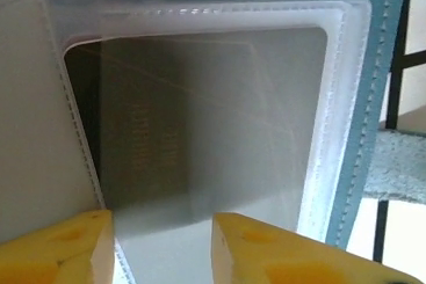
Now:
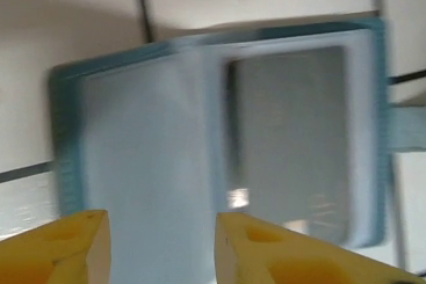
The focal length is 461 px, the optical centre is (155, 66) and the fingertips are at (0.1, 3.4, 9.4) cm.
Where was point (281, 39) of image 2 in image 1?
[202, 3]
